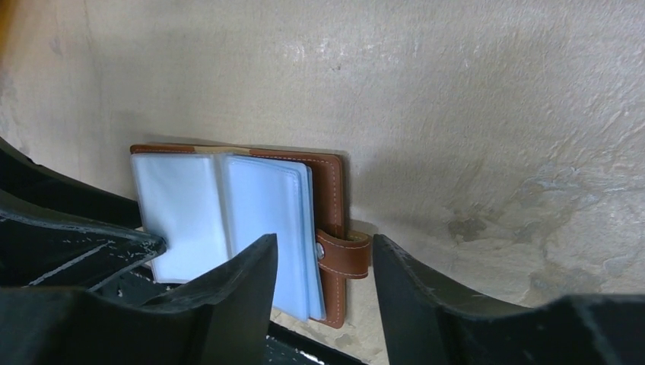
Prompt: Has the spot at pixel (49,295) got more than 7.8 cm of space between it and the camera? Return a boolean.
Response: False

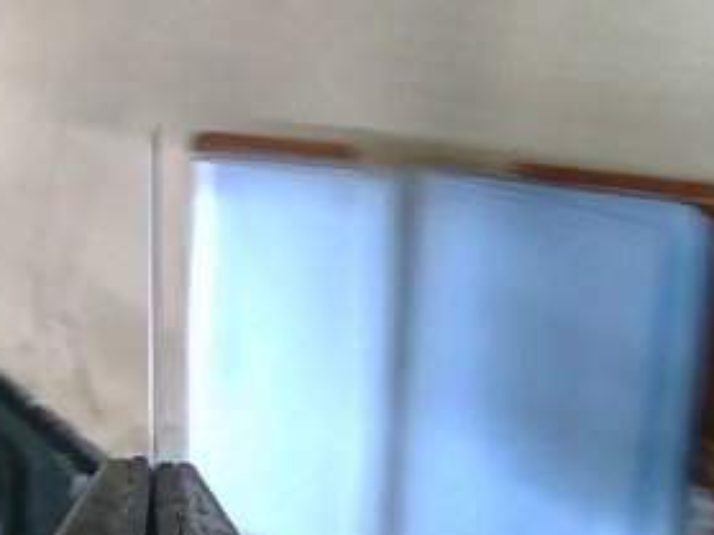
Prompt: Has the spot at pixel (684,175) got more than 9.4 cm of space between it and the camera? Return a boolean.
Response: True

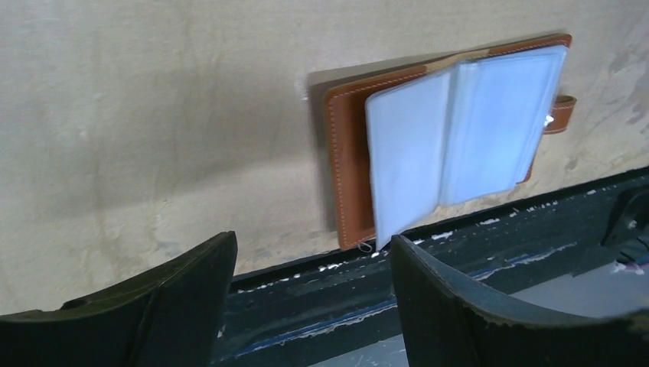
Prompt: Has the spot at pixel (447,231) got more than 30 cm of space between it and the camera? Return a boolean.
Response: False

